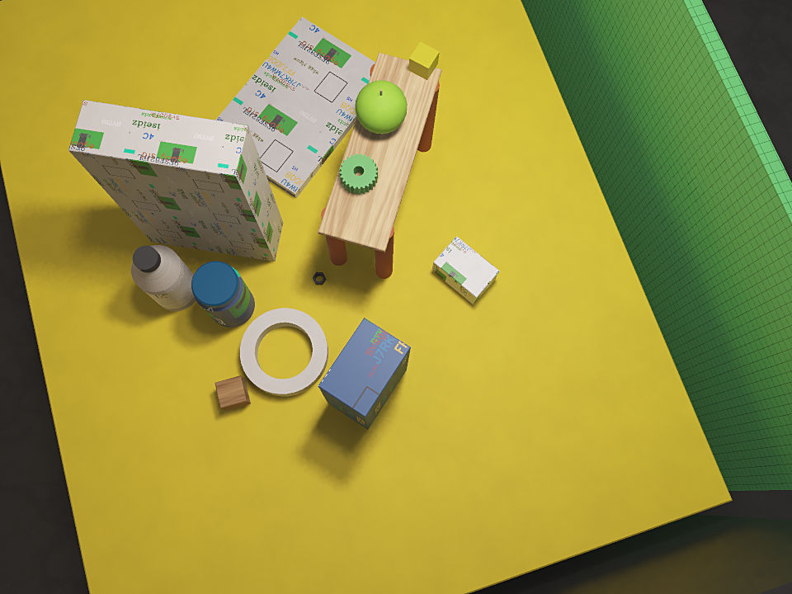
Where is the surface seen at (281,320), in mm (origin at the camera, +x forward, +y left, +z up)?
(997, 152, -31)

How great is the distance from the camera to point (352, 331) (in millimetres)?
1020

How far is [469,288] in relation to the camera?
0.997 m

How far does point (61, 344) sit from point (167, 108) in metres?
0.371

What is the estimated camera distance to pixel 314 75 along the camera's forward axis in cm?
109.9

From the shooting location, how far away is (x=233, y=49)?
3.702ft

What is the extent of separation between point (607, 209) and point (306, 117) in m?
0.451

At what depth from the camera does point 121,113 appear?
78.1 cm

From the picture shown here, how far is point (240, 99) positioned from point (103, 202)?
0.244m

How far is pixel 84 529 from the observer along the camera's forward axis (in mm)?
948

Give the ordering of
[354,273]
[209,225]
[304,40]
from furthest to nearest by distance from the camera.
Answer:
[304,40], [354,273], [209,225]

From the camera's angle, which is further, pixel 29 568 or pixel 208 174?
pixel 29 568

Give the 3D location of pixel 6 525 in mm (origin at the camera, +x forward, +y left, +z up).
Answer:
(1520, 789, -462)

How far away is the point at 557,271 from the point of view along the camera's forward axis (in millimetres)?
1047

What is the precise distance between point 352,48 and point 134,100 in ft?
1.085

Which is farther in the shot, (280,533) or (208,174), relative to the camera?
(280,533)

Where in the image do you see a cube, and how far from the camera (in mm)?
(423, 60), 910 mm

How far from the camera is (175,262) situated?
929mm
